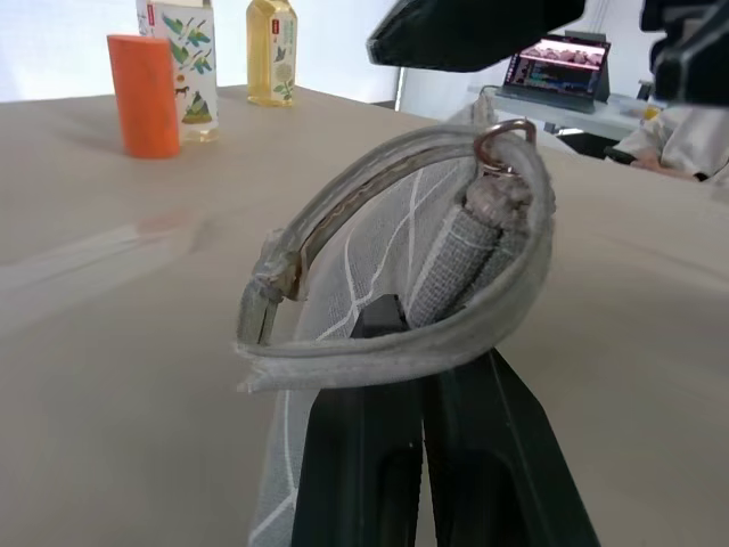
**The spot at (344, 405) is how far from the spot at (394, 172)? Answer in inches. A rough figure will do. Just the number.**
3

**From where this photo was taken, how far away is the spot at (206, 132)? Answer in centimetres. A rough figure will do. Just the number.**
46

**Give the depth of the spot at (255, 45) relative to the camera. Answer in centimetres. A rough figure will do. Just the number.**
62

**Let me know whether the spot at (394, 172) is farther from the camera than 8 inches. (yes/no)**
no

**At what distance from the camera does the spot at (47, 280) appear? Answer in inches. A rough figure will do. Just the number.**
9

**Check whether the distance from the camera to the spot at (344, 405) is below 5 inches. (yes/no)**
yes

